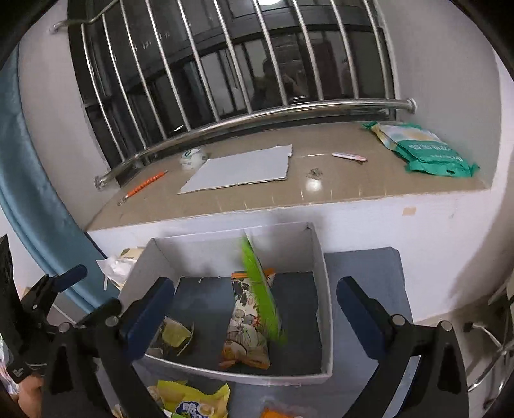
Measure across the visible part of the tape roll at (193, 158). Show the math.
True span: about 9.2 cm
Edge pixels: (179, 163), (207, 154)
Apparent span = sqrt((207 - 179)^2 + (163 - 154)^2) = 29 px
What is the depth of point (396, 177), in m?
0.298
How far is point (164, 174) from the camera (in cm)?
64.4
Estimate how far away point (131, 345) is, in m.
0.055
